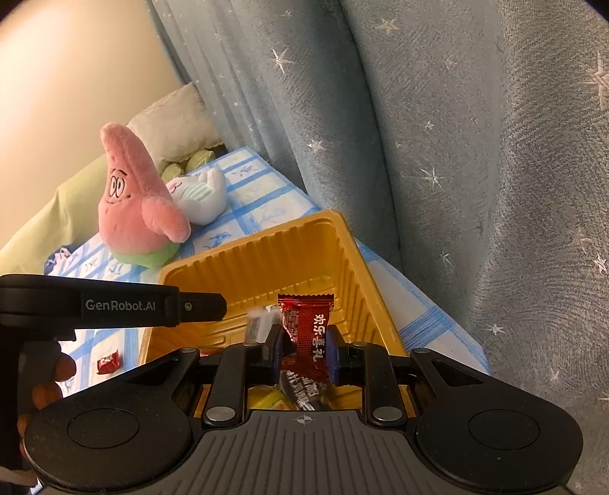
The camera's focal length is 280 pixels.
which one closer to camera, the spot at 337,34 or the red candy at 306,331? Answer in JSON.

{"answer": "red candy at 306,331"}

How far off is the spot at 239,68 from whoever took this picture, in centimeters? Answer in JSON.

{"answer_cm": 49.1}

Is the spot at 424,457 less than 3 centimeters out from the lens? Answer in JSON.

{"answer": false}

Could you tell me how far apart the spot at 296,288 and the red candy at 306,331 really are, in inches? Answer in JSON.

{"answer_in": 6.9}

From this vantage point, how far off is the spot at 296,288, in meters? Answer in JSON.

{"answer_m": 0.317}

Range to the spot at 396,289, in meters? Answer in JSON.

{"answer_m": 0.279}

